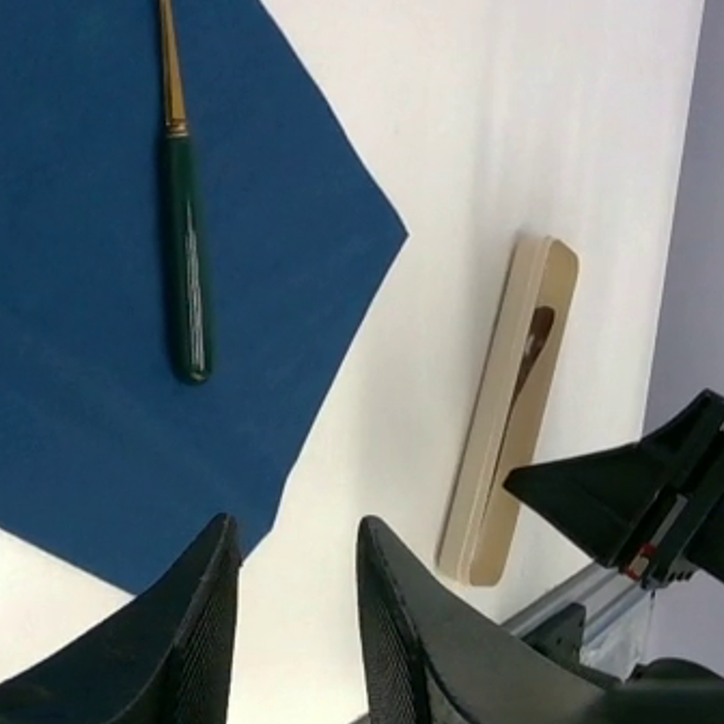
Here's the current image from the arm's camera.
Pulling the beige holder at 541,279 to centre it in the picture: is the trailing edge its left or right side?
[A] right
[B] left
A
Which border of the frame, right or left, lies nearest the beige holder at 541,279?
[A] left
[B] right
B
